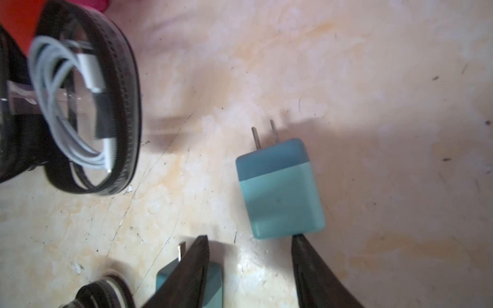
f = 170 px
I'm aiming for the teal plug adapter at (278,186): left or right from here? right
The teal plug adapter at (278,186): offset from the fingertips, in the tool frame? right by 0.015 m; up by 0.031 m; forward by 0.012 m
